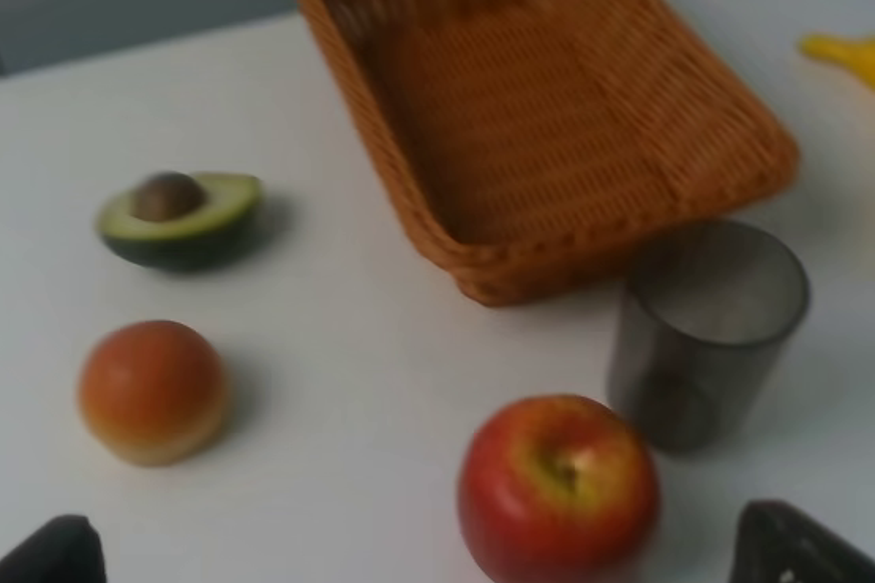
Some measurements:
### How wide is the orange-red round fruit, so I know how far to open the claw, in m? Reply in plain English.
The orange-red round fruit is approximately 0.068 metres in width.

### For the orange wicker basket and the red apple, which is farther from the camera? Reply in plain English.
Checking the orange wicker basket against the red apple, the farther from the camera turns out to be the orange wicker basket.

### How much distance separates the camera from the halved avocado, in m? Reply in plain English.
Along the camera's viewing axis, the halved avocado is 0.504 metres out.

